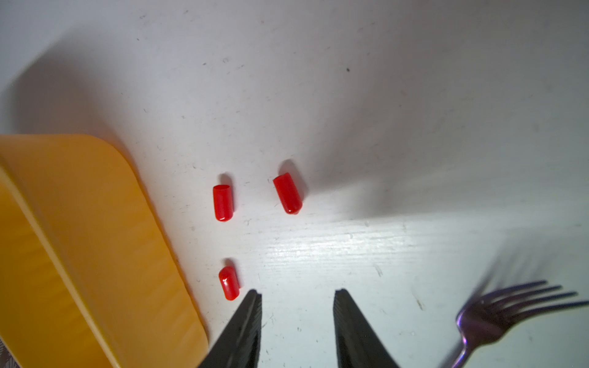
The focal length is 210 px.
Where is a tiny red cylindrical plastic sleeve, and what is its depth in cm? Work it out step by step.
Position in the image: (285, 185)
Opposite edges: (280, 175), (296, 213)
Size in pixels = sqrt((296 - 280)**2 + (213 - 175)**2) = 41 px
Actual size ~ 2.4 cm
Distance from the camera = focal length * actual size / size in pixels = 210 * 2.4 / 41 = 12.3 cm
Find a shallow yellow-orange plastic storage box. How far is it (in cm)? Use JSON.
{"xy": [97, 305], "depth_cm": 11.7}
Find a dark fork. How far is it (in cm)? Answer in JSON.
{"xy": [487, 317], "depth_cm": 11.5}
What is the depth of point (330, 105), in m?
0.111
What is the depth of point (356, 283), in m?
0.135
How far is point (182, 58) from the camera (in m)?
0.128
